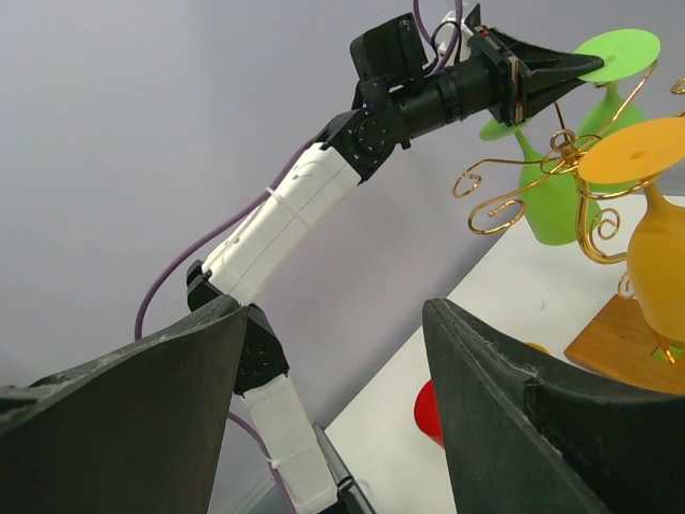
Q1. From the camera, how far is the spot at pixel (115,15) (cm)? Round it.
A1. 59 centimetres.

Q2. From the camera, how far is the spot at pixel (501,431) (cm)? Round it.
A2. 8 centimetres.

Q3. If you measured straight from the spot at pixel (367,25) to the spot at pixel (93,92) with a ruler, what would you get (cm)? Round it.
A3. 46 centimetres.

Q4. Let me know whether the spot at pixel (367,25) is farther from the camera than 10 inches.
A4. Yes.

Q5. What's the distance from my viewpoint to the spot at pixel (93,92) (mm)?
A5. 601 millimetres.

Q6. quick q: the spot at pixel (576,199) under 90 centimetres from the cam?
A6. Yes.

